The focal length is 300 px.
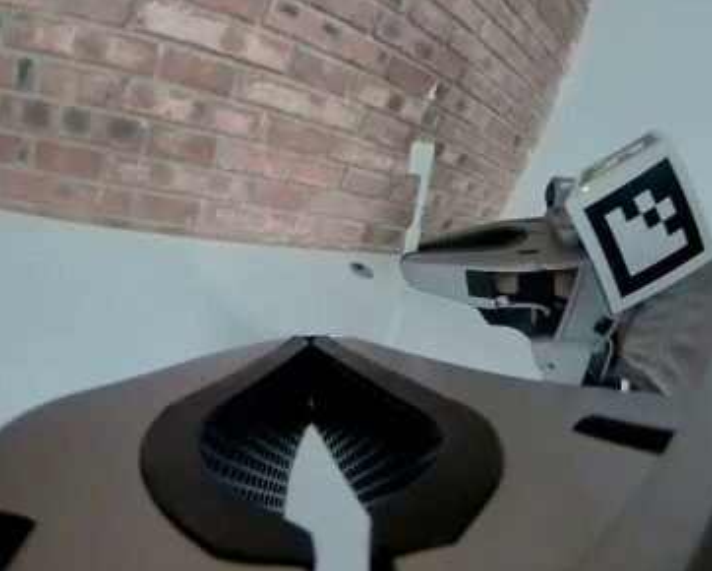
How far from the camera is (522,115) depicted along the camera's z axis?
699 millimetres

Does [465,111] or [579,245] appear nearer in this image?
[579,245]

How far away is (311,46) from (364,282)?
1.504 feet

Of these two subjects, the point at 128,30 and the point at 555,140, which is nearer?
the point at 128,30

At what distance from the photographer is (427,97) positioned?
51.4cm

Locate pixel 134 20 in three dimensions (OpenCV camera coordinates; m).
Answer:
(-0.277, -0.319, 0.209)

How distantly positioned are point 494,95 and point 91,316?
0.89 meters

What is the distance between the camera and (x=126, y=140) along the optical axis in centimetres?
31.3

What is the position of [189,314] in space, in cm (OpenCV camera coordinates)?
(-22.0, 4.8, 37.2)

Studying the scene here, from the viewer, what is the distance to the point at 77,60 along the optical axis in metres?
0.20

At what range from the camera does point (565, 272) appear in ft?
0.52

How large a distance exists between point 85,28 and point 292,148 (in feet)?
1.20

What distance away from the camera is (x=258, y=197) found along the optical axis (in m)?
0.49

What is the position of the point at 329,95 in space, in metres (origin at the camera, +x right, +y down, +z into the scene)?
(-0.037, -0.308, 0.418)

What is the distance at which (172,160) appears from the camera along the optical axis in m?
0.37

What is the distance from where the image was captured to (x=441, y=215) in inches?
31.14

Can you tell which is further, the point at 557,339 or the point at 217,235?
the point at 217,235

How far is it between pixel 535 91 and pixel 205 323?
0.96m

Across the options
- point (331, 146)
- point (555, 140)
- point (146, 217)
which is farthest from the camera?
point (555, 140)

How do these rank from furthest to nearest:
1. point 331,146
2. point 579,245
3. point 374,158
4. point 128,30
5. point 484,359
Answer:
point 484,359, point 374,158, point 331,146, point 128,30, point 579,245

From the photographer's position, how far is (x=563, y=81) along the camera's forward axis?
0.70 metres

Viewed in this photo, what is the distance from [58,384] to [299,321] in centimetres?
32.5

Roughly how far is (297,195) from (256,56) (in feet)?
0.85
